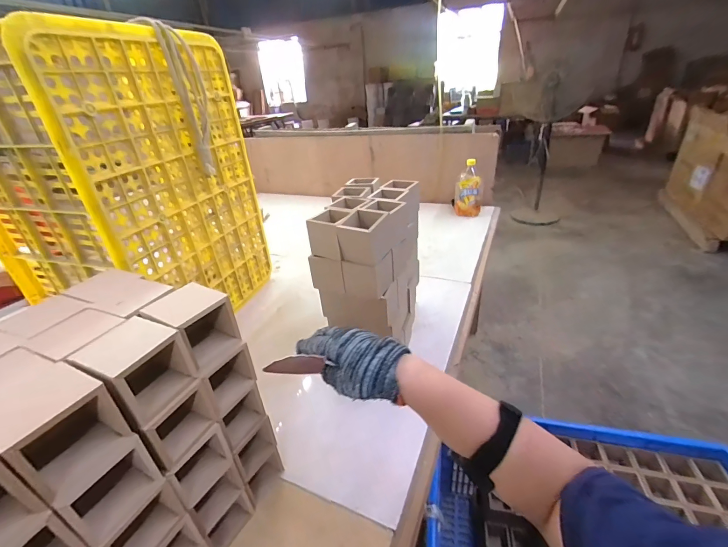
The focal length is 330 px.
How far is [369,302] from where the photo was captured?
545mm

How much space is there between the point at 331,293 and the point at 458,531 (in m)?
0.902

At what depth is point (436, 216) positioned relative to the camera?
1.305m

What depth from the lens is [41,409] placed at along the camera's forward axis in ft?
0.762

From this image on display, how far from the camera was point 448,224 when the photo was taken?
3.997 feet

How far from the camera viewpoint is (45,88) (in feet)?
1.412

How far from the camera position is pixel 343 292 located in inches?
21.81

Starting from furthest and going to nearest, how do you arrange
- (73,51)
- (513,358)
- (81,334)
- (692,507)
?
(513,358) → (692,507) → (73,51) → (81,334)

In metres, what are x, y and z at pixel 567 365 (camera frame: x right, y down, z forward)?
(0.866, 0.392, 1.421)

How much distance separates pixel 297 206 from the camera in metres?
1.515

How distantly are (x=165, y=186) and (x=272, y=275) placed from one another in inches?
16.40

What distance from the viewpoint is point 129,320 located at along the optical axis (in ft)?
1.054

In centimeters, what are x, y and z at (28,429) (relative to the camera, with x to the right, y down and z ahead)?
(-22.0, 10.2, 22.0)

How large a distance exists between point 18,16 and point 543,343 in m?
1.941

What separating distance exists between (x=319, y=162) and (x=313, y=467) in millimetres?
1505

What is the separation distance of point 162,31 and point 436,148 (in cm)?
96.3

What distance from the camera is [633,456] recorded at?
786 mm

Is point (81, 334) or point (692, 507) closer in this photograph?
point (81, 334)

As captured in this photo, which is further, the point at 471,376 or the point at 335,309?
the point at 471,376

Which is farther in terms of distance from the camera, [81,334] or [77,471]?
[81,334]

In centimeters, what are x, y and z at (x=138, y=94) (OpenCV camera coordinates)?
(-37.3, -29.7, 55.3)

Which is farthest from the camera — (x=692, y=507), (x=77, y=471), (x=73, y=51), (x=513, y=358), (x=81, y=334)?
(x=513, y=358)

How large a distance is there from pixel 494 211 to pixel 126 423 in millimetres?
1252
